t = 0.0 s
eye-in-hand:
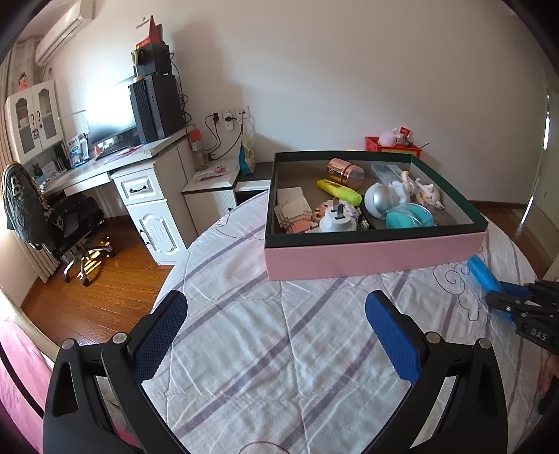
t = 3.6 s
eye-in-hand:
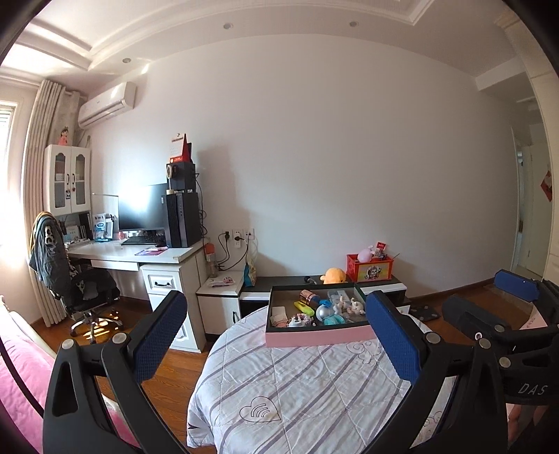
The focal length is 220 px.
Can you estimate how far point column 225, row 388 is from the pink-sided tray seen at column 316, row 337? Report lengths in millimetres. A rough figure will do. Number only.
237
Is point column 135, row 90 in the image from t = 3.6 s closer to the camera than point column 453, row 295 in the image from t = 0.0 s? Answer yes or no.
No.
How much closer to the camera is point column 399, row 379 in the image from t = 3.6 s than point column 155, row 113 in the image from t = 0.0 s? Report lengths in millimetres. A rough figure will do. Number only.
574
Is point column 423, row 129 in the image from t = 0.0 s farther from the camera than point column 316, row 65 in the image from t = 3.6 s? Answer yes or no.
No.
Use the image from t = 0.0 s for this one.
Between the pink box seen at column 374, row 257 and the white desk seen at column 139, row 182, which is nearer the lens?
pink box
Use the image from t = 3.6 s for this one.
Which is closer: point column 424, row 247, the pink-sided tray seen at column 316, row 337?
pink-sided tray seen at column 316, row 337
